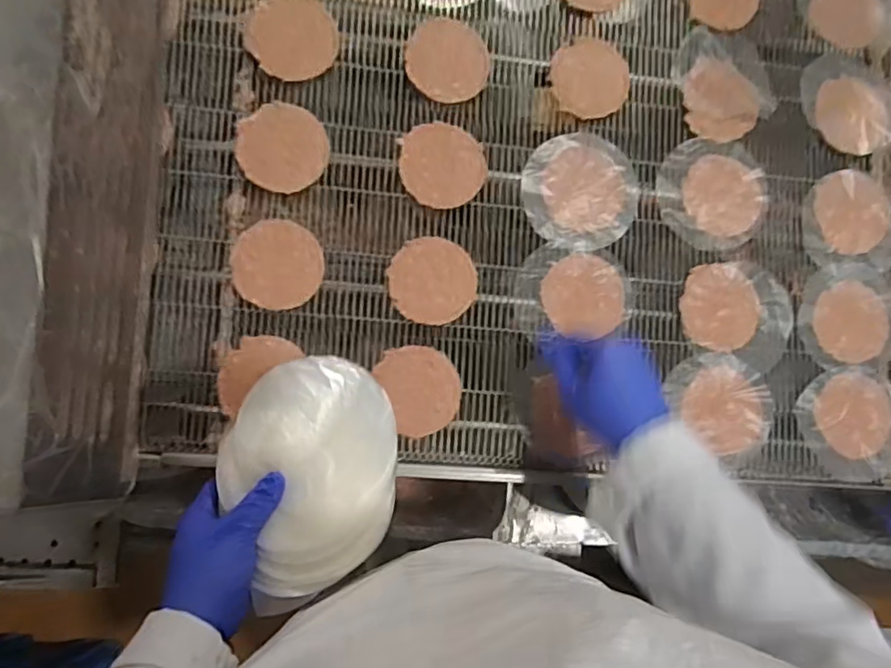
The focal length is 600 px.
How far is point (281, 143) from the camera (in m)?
0.582
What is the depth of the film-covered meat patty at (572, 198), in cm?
62.9
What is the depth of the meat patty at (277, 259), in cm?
57.7
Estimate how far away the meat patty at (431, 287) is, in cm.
59.9
